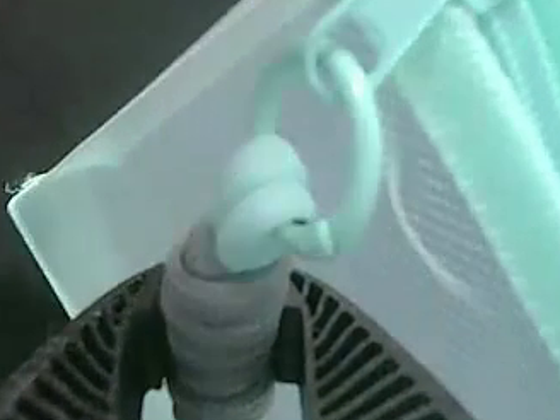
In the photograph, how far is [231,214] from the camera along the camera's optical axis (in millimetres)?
111

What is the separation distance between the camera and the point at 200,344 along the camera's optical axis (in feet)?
0.383

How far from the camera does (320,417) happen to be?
9.6 cm

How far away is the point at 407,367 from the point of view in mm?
102

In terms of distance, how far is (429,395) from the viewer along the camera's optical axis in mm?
97

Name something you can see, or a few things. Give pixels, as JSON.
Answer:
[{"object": "zipper cord", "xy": [222, 328]}]

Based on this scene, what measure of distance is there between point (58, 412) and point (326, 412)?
33 millimetres

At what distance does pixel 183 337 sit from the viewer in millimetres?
117

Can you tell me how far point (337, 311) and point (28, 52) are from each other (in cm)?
22.9

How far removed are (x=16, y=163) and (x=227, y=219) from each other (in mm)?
188

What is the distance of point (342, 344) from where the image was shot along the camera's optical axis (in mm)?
108

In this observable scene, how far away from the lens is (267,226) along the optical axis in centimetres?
10.9

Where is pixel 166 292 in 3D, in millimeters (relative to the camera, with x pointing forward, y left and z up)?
(118, 17, -13)

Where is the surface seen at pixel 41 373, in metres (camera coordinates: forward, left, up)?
(0.102, 0.031, -0.021)
